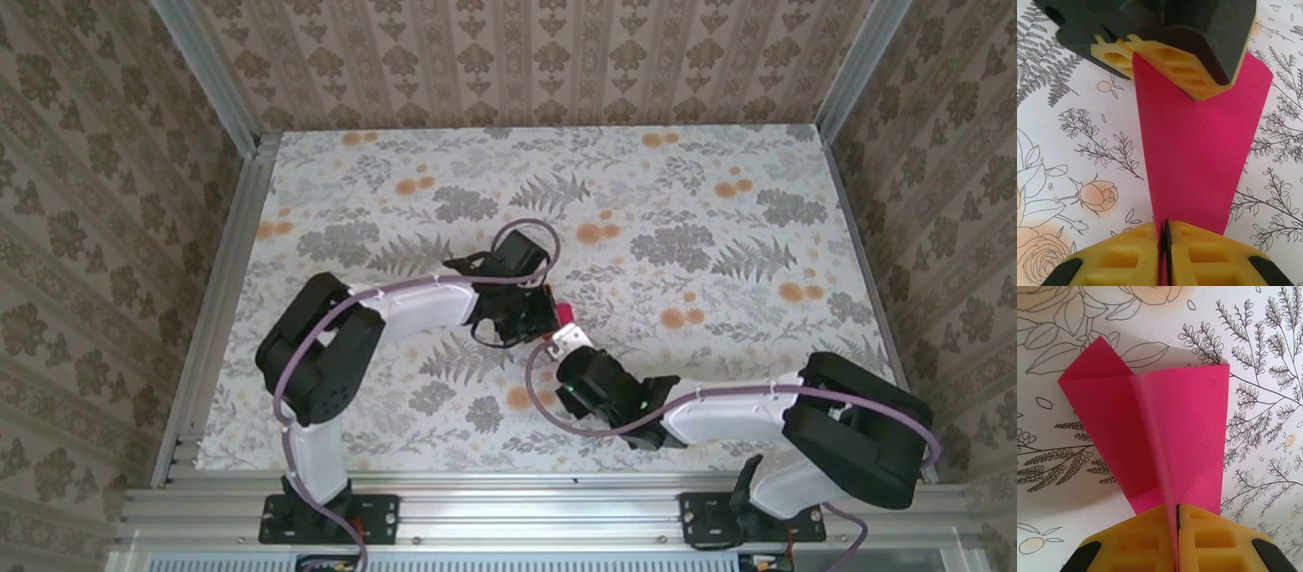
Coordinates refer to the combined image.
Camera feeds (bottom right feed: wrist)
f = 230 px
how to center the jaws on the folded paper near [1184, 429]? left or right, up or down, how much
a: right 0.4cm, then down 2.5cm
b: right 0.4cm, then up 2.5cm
b
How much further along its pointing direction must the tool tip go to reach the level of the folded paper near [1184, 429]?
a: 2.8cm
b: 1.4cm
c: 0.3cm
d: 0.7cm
a
